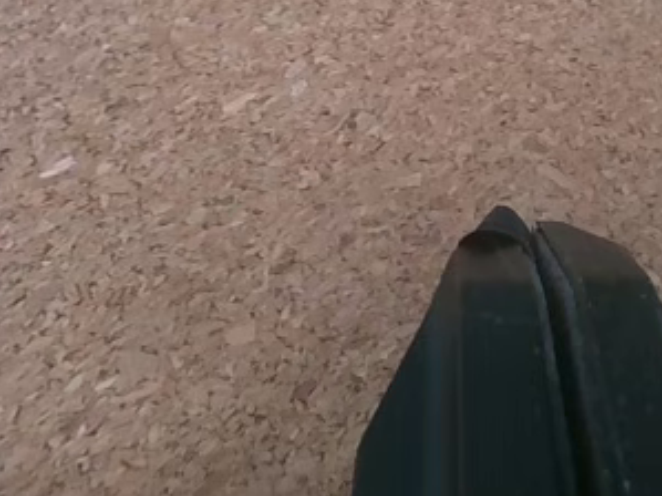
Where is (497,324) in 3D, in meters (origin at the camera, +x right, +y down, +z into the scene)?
(0.014, 0.007, 0.074)

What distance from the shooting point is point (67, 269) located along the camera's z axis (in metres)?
0.111

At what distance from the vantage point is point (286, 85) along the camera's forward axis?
128mm

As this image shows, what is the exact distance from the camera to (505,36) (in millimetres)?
132

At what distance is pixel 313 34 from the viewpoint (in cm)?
13.4

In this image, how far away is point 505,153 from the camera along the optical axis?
117 mm

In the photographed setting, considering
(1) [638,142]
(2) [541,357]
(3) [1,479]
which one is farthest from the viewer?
(1) [638,142]

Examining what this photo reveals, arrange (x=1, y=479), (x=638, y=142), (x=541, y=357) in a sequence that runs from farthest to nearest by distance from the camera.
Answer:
(x=638, y=142), (x=1, y=479), (x=541, y=357)

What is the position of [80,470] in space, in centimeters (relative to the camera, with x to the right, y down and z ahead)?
(-2.5, 2.3, 9.6)

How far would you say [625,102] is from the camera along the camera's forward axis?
121 mm

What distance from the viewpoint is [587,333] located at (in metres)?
0.071

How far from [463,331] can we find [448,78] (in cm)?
6.2

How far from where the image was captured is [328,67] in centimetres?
13.0

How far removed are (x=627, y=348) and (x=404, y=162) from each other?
54 millimetres

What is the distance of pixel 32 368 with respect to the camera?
0.104 m

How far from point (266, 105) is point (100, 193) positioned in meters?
0.026

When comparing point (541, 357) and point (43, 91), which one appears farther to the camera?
point (43, 91)

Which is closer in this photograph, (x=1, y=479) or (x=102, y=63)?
(x=1, y=479)

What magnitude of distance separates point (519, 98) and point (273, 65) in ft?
0.121

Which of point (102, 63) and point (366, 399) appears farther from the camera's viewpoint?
point (102, 63)

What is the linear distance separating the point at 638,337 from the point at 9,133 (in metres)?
0.092

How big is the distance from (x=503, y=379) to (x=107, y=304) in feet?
0.185

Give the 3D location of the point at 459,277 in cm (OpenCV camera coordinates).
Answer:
(1.3, 0.3, 8.4)
